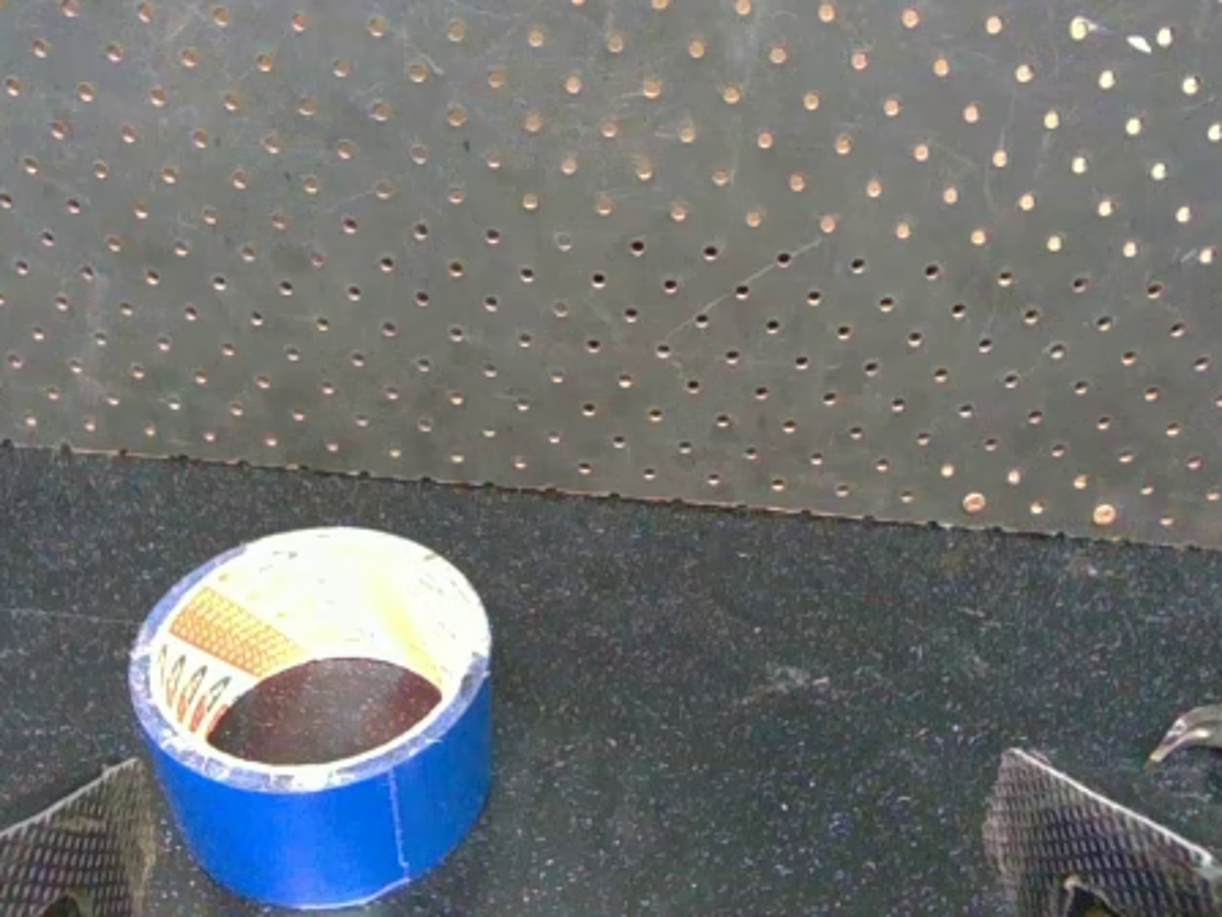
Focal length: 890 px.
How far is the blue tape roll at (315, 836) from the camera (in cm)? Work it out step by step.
Real size ≈ 8.1 cm
Opposite edges: (145, 735), (490, 705)
Apparent size = √((490 − 145)² + (735 − 705)²) = 346 px
Distance = focal length × real size / apparent size = 890 × 8.1 / 346 = 20.8 cm
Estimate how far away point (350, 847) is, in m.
0.214
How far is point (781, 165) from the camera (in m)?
0.293
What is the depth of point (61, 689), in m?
0.279
